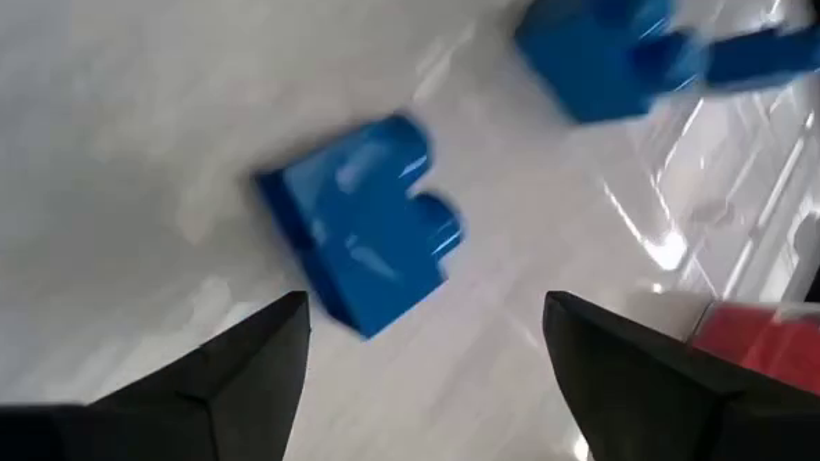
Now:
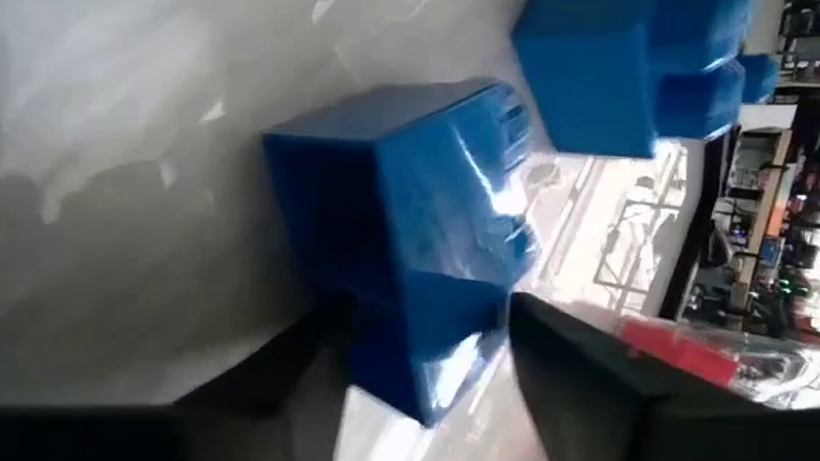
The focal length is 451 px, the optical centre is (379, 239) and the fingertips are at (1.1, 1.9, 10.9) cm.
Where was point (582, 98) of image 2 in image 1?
[578, 75]
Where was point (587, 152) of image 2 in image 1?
[603, 119]
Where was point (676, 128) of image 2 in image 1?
[651, 86]
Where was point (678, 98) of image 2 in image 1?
[646, 64]
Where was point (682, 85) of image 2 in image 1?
[647, 53]
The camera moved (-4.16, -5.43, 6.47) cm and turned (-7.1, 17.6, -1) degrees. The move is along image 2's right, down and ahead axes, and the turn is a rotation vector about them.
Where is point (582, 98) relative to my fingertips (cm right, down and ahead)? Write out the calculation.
Same point in image 1: (578, 75)
Lens distortion: small
Without the rotation = (578, 75) rotated by (7.1, -17.6, 1) degrees = (437, 27)
Parallax in x = 437 − 582 = -145 px
Pixels from centre = 437 − 379 = 58 px
Depth = (focal length × move right − pixels from centre × move ahead) ÷ parallax = (451 × (-4.16) − 58 × 6.47) ÷ (-145) = (-1876.16 − 375.26) ÷ (-145) = -2251.42 ÷ (-145) = 15.5 cm
Right of the camera = (x − centre x) × depth ÷ focal length = (582 − 379) × 15.5 ÷ 451 = 7.0 cm
Down from the camera = (y − centre y) × depth ÷ focal length = (98 − 239) × 15.5 ÷ 451 = -4.8 cm
From the fingertips = (right, down, depth) − fingertips = (7.0, -4.8, 15.5) − (1.1, 1.9, 10.9) = (5.9, -6.7, 4.6) cm
If I closed now, would that point be between the fingertips? no
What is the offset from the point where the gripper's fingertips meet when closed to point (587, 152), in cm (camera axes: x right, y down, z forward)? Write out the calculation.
Same point in image 1: (603, 119)
Lens distortion: small
Without the rotation = (603, 119) rotated by (7.1, -17.6, 1) degrees = (456, 74)
Parallax in x = 456 − 587 = -131 px
Pixels from centre = 456 − 379 = 77 px
Depth = (focal length × move right − pixels from centre × move ahead) ÷ parallax = (451 × (-4.16) − 77 × 6.47) ÷ (-131) = (-1876.16 − 498.19) ÷ (-131) = -2374.35 ÷ (-131) = 18.1 cm
Right of the camera = (x − centre x) × depth ÷ focal length = (587 − 379) × 18.1 ÷ 451 = 8.3 cm
Down from the camera = (y − centre y) × depth ÷ focal length = (152 − 239) × 18.1 ÷ 451 = -3.5 cm
From the fingertips = (right, down, depth) − fingertips = (8.3, -3.5, 18.1) − (1.1, 1.9, 10.9) = (7.2, -5.4, 7.2) cm
If I closed now, would that point be between the fingertips? no
